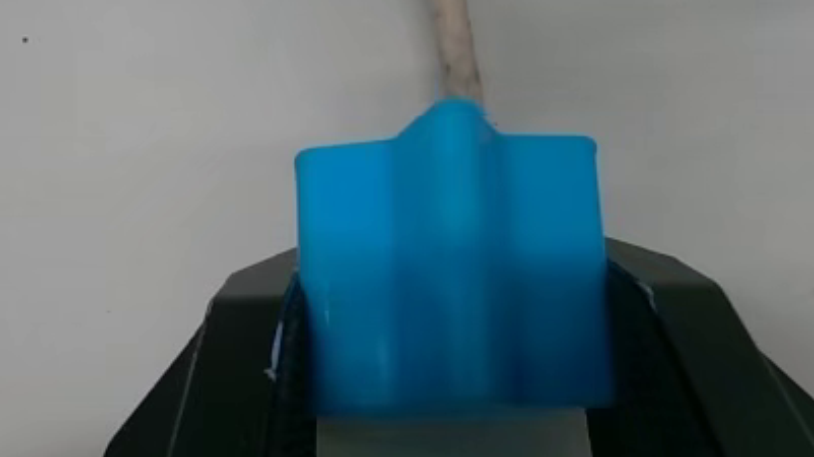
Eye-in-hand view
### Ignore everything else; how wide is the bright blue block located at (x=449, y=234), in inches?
1.2 in

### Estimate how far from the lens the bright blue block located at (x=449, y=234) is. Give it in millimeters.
74 mm

